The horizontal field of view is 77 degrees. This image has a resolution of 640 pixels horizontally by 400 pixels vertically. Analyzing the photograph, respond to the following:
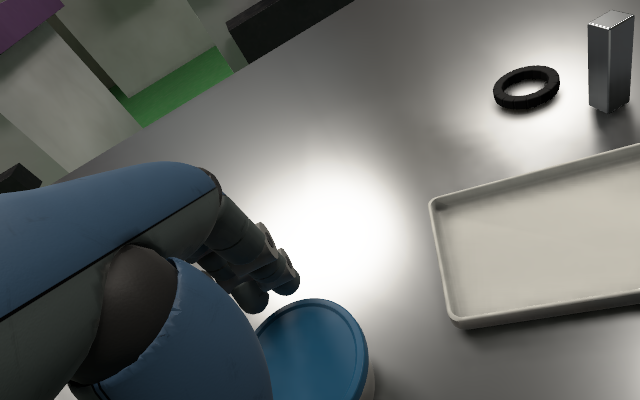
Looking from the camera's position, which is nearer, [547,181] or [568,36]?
[547,181]

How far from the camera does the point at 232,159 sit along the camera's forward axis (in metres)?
0.652

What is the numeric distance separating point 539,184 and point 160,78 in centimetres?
483.0

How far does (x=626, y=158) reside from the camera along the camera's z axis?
333mm

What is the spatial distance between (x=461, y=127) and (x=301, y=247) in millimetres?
229

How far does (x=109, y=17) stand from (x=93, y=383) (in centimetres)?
487.6

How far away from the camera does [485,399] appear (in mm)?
265

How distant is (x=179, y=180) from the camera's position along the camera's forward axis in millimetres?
158

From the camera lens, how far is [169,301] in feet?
0.359

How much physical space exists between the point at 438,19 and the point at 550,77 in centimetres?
29.8

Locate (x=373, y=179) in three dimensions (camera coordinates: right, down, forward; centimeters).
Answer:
(6.2, -2.4, 46.6)

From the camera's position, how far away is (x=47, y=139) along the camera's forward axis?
206.7 centimetres

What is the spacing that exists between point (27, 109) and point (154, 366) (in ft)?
8.121

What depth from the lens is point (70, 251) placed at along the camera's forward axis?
0.300ft

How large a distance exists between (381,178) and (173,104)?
3.642 metres

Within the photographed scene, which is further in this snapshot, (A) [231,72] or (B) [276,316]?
(A) [231,72]

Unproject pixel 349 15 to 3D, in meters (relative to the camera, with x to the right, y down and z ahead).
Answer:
(0.064, -0.401, 0.873)

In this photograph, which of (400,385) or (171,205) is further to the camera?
(400,385)

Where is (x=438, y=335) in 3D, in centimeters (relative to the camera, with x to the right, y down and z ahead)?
(9.1, 10.4, 30.8)

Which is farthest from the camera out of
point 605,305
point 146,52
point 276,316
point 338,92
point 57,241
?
point 146,52

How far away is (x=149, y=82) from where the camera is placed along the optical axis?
178.35 inches

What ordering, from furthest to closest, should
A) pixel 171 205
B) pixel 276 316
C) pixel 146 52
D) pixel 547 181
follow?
1. pixel 146 52
2. pixel 547 181
3. pixel 276 316
4. pixel 171 205

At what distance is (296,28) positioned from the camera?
182.1 cm
